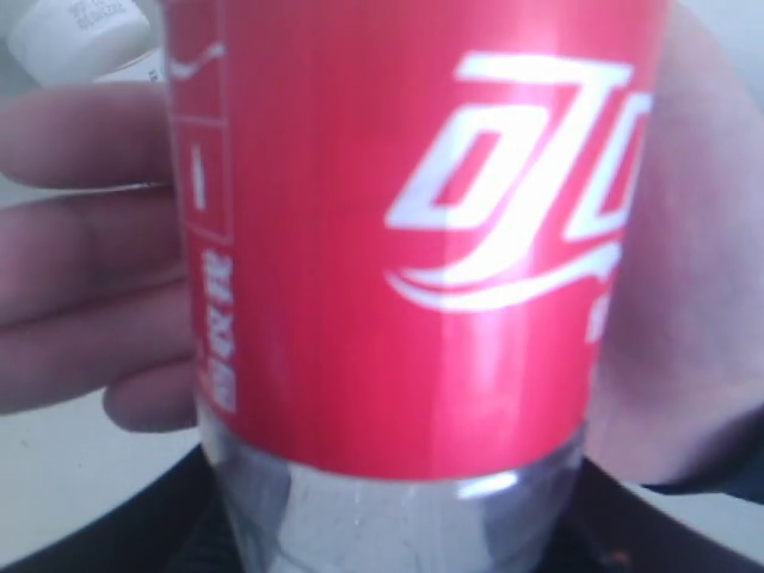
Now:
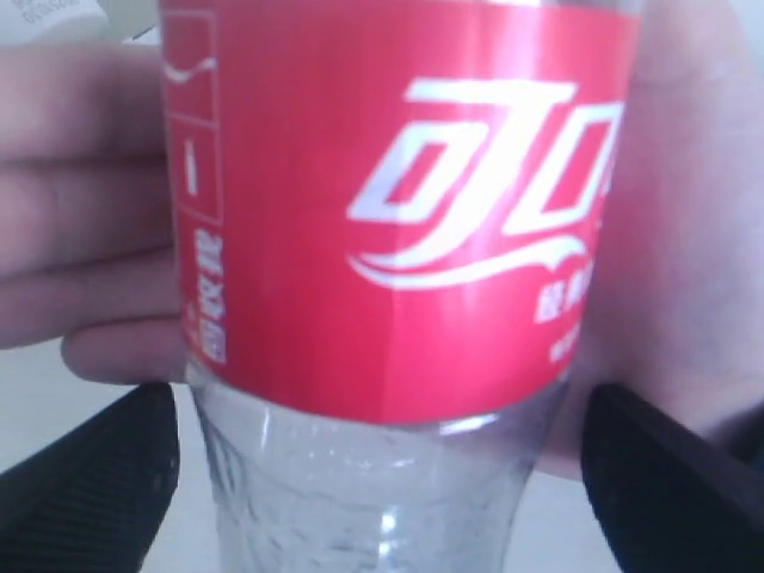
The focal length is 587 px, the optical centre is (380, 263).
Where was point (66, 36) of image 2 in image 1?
[113, 40]
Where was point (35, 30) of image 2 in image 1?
[86, 34]
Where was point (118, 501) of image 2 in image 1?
on the gripper
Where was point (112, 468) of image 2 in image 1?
on the gripper
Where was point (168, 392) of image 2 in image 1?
on the gripper
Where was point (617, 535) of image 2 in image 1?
on the gripper
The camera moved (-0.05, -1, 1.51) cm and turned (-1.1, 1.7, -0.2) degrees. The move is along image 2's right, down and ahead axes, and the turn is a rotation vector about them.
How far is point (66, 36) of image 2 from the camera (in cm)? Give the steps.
Same point in image 1: (113, 40)
Lens distortion: small
Corrected for the turn = (113, 40) rotated by (1.1, -1.7, 0.2) degrees = (90, 23)
Parallax in x = 90 − 66 = 24 px
Pixels from centre = 90 − 380 = -290 px
Depth = (focal length × move right − pixels from centre × move ahead) ÷ parallax = (587 × (-0.05) − (-290) × 1.51) ÷ 24 = (-29.35 − (-437.9)) ÷ 24 = 408.55 ÷ 24 = 17.0 cm
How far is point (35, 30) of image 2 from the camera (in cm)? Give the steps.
Same point in image 1: (86, 34)
Lens distortion: small
Corrected for the turn = (86, 34) rotated by (1.1, -1.7, 0.2) degrees = (62, 16)
Parallax in x = 62 − 35 = 27 px
Pixels from centre = 62 − 380 = -318 px
Depth = (focal length × move right − pixels from centre × move ahead) ÷ parallax = (587 × (-0.05) − (-318) × 1.51) ÷ 27 = (-29.35 − (-480.18)) ÷ 27 = 450.83 ÷ 27 = 16.7 cm
